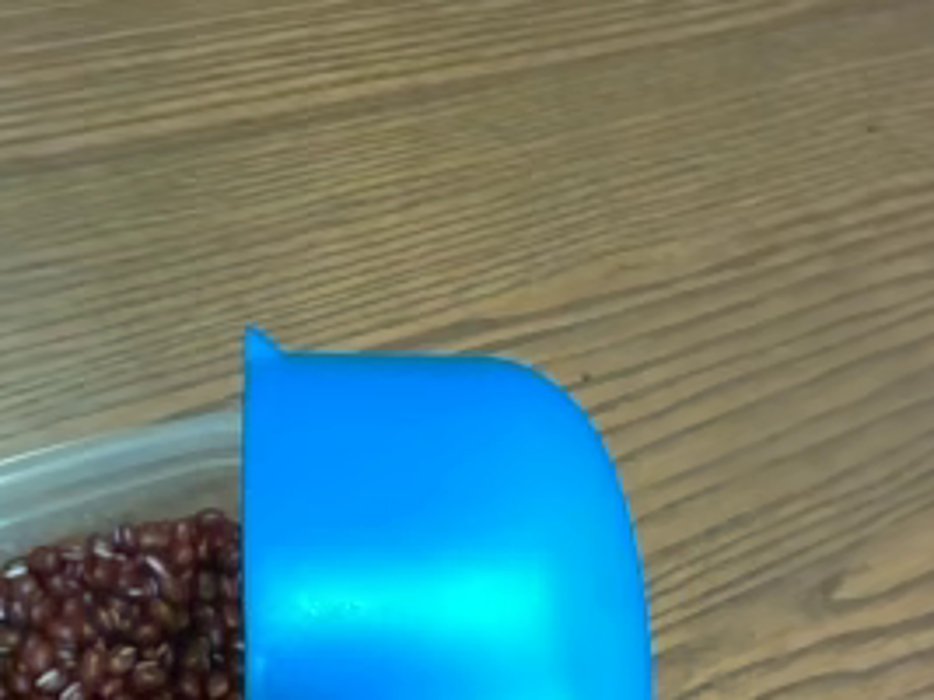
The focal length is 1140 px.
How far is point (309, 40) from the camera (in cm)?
37.6
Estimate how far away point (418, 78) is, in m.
0.383
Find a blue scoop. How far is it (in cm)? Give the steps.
Position in the image: (442, 568)
Edge pixels: (248, 643), (647, 638)
Size in pixels = √((647 - 248)² + (643 - 638)²) = 399 px
Actual size ≈ 4.1 cm
Depth = focal length · actual size / size in pixels = 1140 · 4.1 / 399 = 11.7 cm
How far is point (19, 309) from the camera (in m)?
0.315
